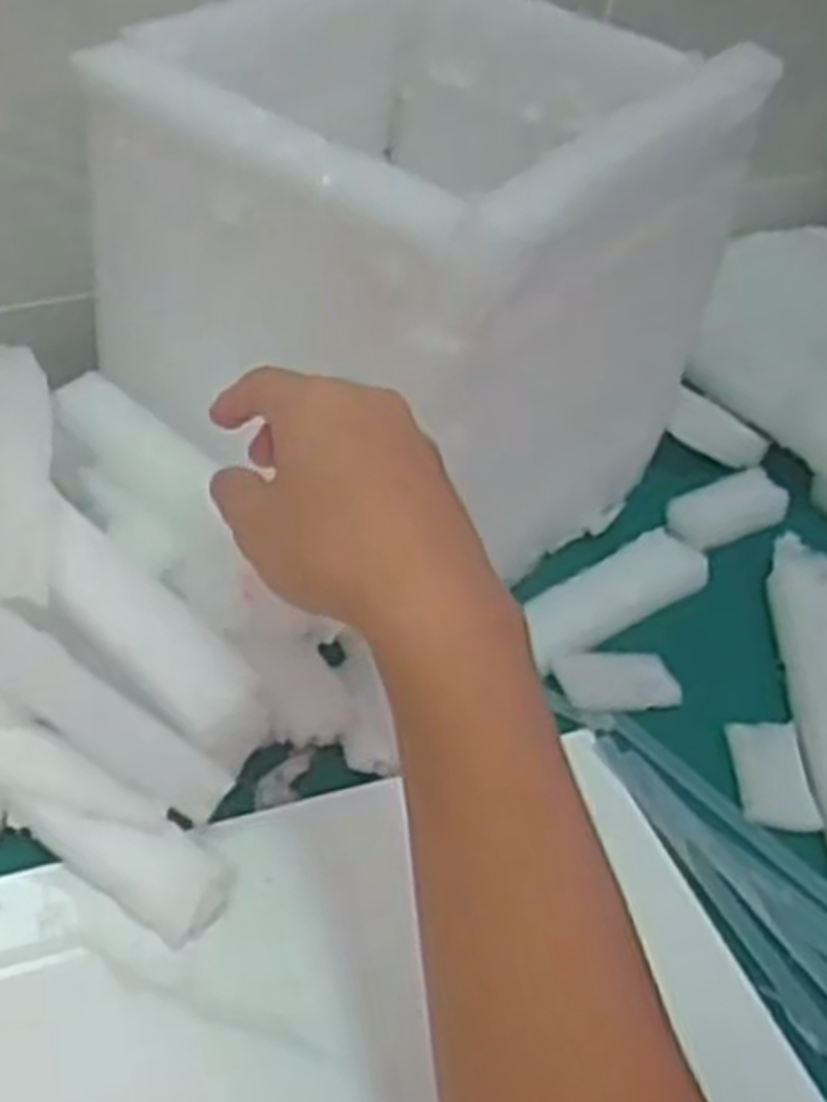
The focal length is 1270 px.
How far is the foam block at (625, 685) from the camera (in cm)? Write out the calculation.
Endpoints: (556, 681), (678, 682)
True size: about 5.5 cm
Size in the image = sqrt((678 - 556)^2 + (682 - 681)^2) = 122 px
Distance from the camera = focal length * true size / size in the image = 1270 * 5.5 / 122 = 57.3 cm
